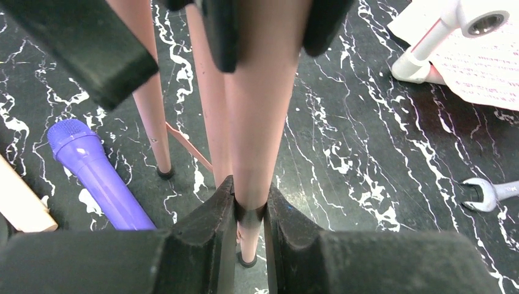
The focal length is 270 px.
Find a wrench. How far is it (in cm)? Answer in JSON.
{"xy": [500, 192], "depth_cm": 36.2}
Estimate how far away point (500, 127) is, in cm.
40.3
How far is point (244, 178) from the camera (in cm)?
9.7
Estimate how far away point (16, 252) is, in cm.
3.2
